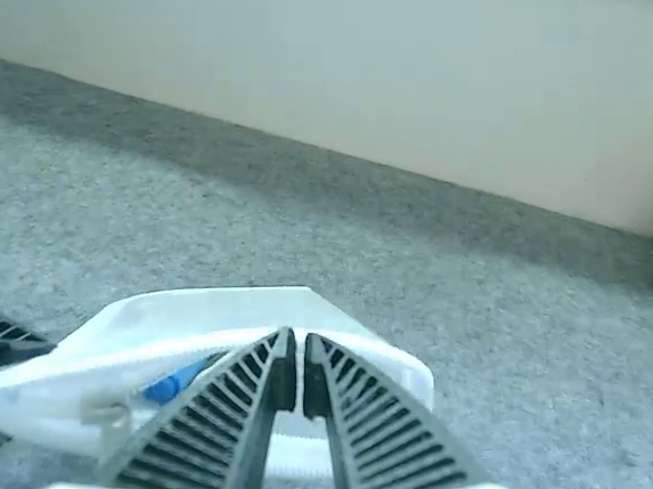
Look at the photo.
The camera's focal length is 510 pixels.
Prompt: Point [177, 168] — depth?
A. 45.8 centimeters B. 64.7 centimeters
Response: A

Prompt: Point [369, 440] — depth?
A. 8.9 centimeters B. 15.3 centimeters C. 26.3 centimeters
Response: A

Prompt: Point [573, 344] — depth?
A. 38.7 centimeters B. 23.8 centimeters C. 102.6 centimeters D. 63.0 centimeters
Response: A

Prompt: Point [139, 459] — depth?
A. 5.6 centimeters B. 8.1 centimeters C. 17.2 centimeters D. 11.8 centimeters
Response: B

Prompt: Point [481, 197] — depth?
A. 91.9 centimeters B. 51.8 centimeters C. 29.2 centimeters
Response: B

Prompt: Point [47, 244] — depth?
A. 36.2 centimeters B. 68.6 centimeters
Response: A

